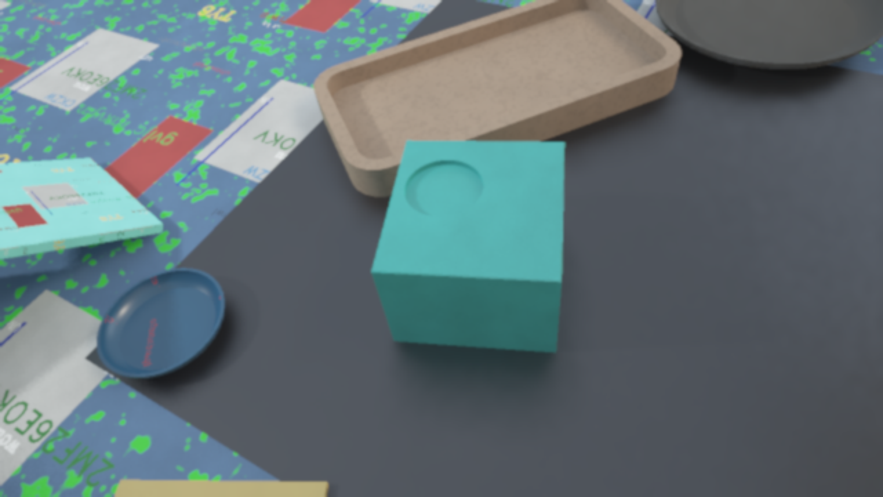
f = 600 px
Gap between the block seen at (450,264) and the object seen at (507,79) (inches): 1 inch
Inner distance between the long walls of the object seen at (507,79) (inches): 4 inches
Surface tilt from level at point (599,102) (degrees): 90 degrees
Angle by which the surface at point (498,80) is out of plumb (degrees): 90 degrees
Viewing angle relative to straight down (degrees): 40 degrees
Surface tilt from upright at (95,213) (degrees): 58 degrees
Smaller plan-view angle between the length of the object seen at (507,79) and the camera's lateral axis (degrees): 22 degrees
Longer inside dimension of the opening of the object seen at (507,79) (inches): 8 inches
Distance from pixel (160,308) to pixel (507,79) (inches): 10 inches
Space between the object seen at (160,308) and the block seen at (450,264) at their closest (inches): 3 inches
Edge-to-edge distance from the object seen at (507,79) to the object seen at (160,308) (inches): 4 inches
